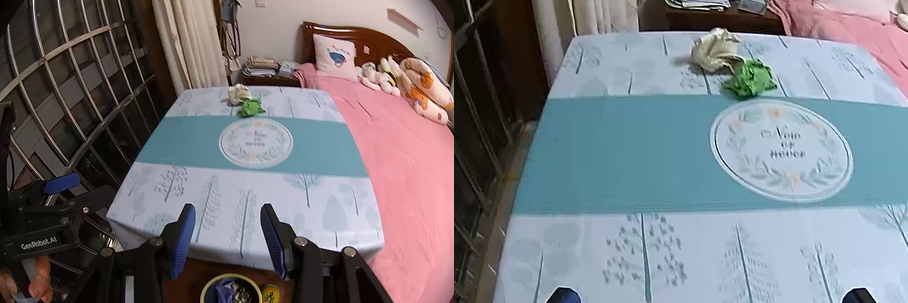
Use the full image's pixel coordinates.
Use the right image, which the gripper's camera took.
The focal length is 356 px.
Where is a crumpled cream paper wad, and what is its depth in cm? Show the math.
Location: (713, 50)
Endpoints: (690, 53), (738, 49)
Size in pixels = sqrt((738 - 690)**2 + (53 - 49)**2) = 48 px
Physical size ~ 8.2 cm
Distance from the camera = focal length * physical size / size in pixels = 356 * 8.2 / 48 = 60.8 cm
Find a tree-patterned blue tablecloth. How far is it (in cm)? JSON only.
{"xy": [651, 165], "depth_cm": 43.5}
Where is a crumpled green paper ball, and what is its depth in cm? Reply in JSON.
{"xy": [748, 80], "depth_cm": 51.6}
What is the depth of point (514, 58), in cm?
79.6
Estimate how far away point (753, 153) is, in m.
0.461
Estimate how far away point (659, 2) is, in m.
1.501
